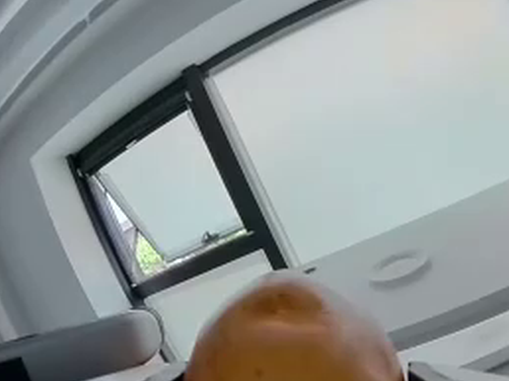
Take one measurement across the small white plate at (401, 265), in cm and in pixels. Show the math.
Physical size ≈ 14.5 cm
Opposite edges: (370, 282), (425, 254)
Size in the image = √((425 − 370)² + (282 − 254)²) = 62 px
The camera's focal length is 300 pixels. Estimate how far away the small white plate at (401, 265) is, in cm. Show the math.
Distance from the camera = focal length × physical size ÷ size in the image = 300 × 14.5 ÷ 62 = 70.2 cm
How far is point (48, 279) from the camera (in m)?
1.330
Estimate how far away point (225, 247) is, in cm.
141.6
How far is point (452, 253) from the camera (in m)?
0.606
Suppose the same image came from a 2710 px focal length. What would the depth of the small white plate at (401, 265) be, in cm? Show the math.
Distance from the camera = focal length × physical size ÷ size in the image = 2710 × 14.5 ÷ 62 = 633.8 cm
